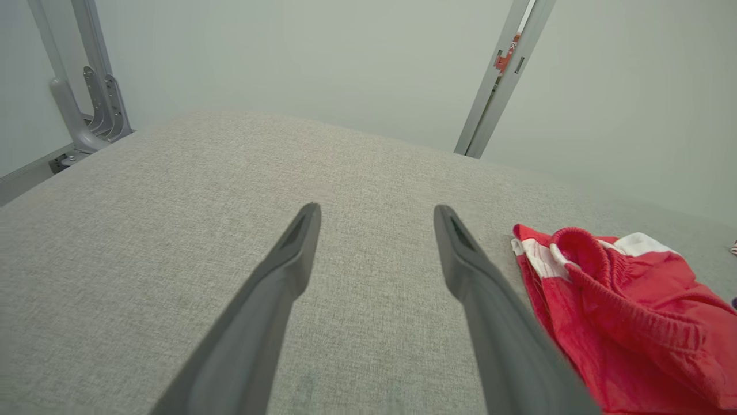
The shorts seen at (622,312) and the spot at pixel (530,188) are twenty-four centimetres apart.
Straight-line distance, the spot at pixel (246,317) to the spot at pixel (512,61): seventy-four centimetres.
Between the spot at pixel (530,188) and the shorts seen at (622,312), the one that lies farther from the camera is the spot at pixel (530,188).
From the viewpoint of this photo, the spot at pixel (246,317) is six centimetres away.
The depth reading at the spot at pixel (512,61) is sixty-two centimetres.
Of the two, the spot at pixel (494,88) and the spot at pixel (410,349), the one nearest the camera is the spot at pixel (410,349).
